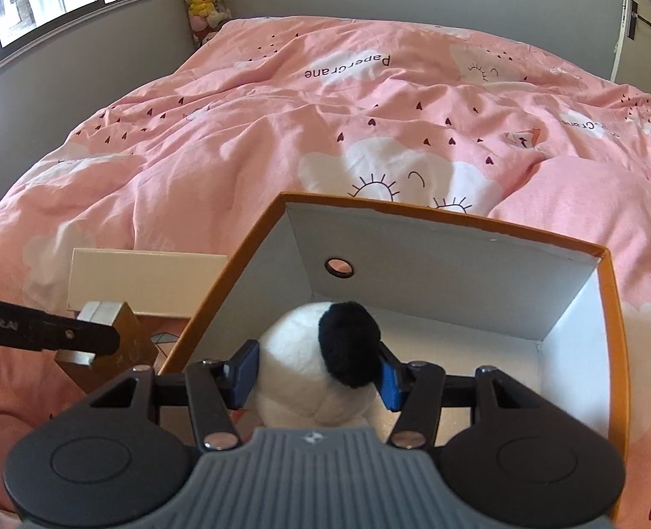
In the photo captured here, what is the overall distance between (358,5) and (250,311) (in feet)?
6.363

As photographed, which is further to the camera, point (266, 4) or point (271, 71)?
point (266, 4)

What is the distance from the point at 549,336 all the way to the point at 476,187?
18.4 centimetres

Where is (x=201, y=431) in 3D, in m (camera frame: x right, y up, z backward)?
(-0.025, -0.034, -0.056)

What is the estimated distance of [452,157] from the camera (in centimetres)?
37.1

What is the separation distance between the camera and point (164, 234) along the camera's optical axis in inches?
11.44

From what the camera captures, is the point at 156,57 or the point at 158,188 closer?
the point at 158,188

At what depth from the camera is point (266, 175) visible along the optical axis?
1.098ft

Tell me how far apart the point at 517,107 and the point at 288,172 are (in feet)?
1.594

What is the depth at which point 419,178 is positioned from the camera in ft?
1.126

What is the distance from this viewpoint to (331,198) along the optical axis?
197 mm

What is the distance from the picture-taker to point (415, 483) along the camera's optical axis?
43 mm

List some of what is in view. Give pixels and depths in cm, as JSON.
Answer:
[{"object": "rumpled pink duvet", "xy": [278, 134], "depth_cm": 36.2}, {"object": "orange box", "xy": [449, 258], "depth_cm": 19.8}, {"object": "white panda plush", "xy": [295, 369], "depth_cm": 12.5}]

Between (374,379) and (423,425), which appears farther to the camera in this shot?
(374,379)

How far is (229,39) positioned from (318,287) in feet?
3.139

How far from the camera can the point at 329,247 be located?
234 millimetres

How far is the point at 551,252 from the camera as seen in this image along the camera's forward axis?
6.27 inches

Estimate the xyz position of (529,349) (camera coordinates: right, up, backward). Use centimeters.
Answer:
(17.2, -6.9, -22.2)
